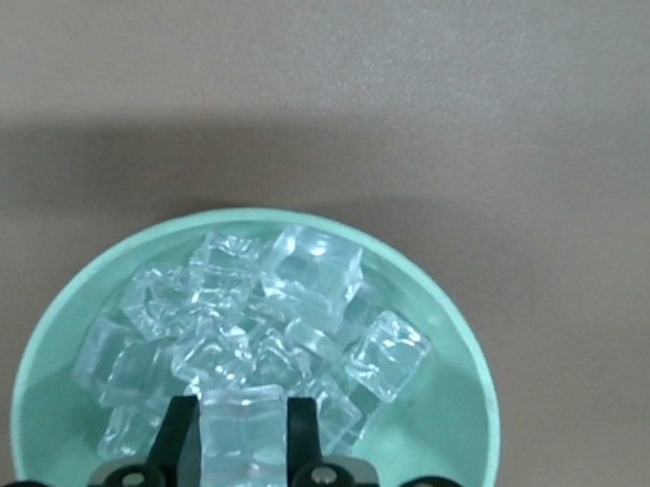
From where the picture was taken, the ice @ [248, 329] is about 7.4 inches away.
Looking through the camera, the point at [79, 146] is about 7.7 inches away.
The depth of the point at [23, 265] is 8.1 inches.
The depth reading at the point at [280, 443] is 7.5 inches.
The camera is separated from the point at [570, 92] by 7.9 inches.
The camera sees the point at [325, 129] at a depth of 7.9 inches.
